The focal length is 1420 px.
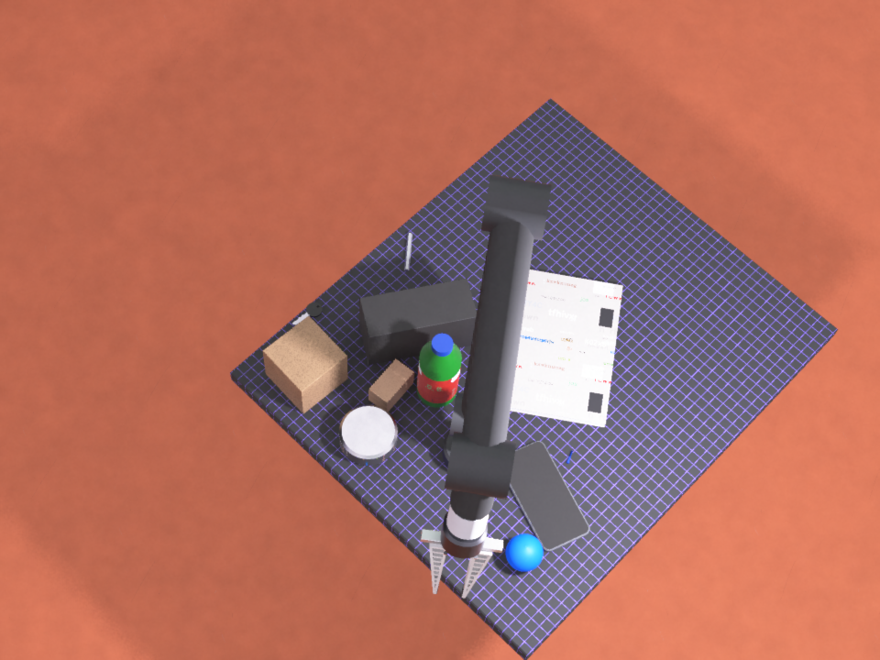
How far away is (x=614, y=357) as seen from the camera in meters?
2.169

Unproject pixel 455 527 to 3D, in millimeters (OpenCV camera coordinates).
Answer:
(17, 216, 1556)

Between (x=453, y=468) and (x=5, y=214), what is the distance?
1.967 meters

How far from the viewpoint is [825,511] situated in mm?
2922

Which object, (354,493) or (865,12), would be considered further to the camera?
(865,12)

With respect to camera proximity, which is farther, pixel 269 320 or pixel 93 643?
pixel 269 320

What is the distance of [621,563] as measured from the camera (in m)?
2.850

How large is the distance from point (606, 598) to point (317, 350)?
1041 mm

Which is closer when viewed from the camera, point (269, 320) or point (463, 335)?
point (463, 335)

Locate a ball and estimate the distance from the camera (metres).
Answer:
(524, 552), 1.970 metres

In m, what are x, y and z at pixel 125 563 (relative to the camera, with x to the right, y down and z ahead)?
(-0.619, 0.459, 2.797)

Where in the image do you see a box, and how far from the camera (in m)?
(415, 319), 2.072 m

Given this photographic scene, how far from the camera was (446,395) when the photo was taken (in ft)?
6.838

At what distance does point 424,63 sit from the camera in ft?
11.063

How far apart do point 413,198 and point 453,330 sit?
114.5 cm

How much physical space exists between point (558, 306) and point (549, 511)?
332 millimetres

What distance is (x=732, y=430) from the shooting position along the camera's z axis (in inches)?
83.67

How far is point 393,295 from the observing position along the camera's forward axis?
6.849 ft

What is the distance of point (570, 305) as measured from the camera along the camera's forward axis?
7.188 feet
